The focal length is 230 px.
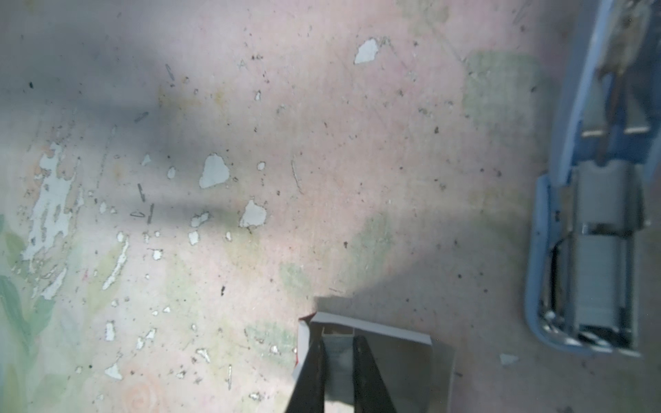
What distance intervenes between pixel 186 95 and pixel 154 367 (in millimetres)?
156

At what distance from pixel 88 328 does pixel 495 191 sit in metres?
0.257

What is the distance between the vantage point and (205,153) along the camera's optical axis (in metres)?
0.134

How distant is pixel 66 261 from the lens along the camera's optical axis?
0.167 meters

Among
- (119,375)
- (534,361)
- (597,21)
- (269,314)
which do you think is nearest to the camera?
(597,21)

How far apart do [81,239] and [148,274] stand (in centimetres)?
6.7

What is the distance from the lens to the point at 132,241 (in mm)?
149

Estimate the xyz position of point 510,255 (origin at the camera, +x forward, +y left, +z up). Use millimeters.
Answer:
(92, -68, -14)

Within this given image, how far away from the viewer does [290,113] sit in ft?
0.393

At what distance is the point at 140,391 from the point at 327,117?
19.1cm

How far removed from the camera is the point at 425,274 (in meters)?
0.100

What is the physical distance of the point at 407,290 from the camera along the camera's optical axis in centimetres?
10.2

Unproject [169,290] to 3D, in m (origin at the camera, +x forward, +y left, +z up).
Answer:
(0.140, 0.100, -0.042)

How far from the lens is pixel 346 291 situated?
0.109m

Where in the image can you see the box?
[397,345]

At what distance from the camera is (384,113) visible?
10.6cm

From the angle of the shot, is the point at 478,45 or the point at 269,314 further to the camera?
the point at 269,314

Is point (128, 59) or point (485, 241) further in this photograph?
point (128, 59)
